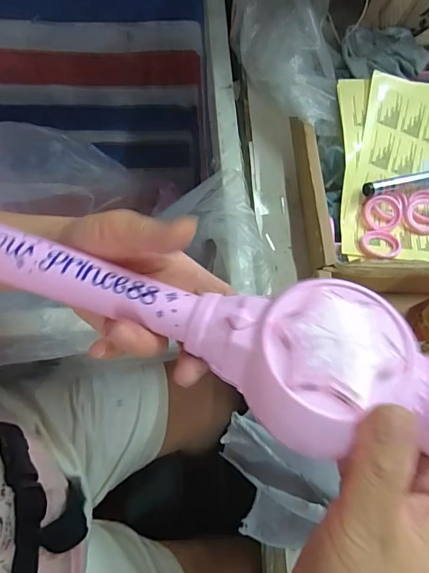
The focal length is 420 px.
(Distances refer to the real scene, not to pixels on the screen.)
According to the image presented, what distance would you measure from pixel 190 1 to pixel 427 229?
0.565m

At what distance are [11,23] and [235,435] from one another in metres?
0.778

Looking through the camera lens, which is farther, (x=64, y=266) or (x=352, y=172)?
(x=352, y=172)

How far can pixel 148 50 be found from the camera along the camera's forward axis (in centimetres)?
76.9

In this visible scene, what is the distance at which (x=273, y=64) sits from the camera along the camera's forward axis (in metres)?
0.447

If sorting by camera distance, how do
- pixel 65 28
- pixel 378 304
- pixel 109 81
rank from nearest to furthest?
pixel 378 304 < pixel 65 28 < pixel 109 81

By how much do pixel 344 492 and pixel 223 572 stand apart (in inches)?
15.19

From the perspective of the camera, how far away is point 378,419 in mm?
173

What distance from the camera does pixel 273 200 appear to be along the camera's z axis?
0.465 meters

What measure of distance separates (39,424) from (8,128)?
0.633 m

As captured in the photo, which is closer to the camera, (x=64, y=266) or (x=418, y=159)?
(x=64, y=266)

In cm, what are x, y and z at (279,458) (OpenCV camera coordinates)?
(5.2, 13.7, 34.9)

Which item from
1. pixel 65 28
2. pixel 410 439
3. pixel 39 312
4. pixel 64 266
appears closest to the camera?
pixel 410 439

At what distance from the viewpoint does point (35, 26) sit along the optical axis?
0.710 meters

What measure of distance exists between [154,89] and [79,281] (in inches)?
29.25

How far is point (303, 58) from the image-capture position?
43.9 centimetres

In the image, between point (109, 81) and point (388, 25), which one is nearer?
point (388, 25)

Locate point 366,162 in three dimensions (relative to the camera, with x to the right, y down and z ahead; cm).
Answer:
(16.0, -13.1, 43.4)

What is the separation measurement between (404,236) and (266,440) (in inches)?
9.54

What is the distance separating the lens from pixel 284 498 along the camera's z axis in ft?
1.112

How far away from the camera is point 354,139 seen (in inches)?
17.15

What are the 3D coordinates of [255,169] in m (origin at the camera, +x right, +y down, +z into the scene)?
(0.048, -0.138, 0.480)

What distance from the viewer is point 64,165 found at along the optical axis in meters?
0.780
